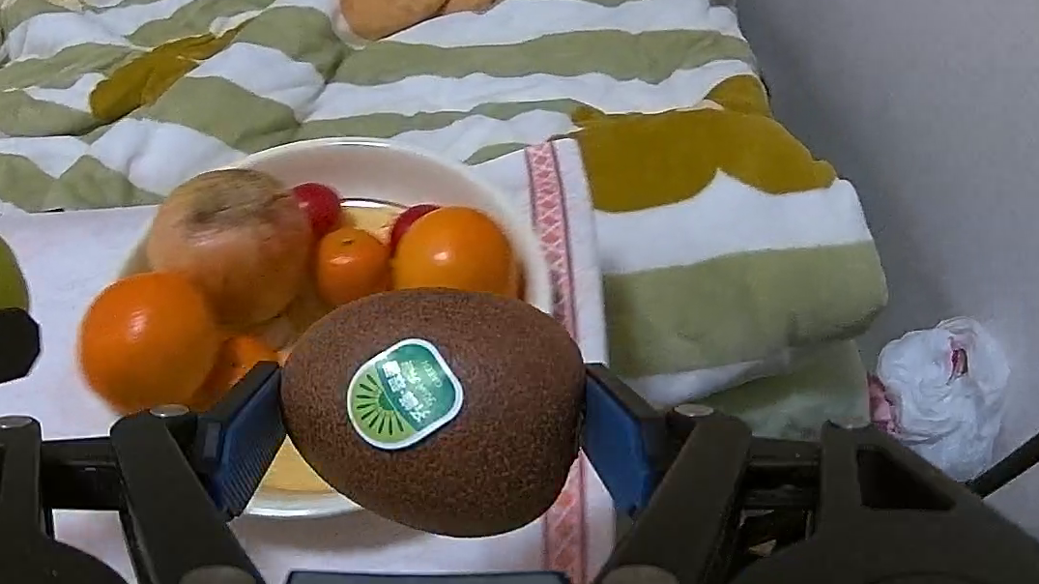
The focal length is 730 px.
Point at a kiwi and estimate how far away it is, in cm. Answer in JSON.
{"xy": [434, 406], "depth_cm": 11.6}
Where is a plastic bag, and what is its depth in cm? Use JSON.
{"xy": [938, 389], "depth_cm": 52.4}
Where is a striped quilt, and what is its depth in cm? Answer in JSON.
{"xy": [96, 62], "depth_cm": 83.8}
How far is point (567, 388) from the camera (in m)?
0.124
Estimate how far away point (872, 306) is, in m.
0.436
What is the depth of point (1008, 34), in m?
0.464
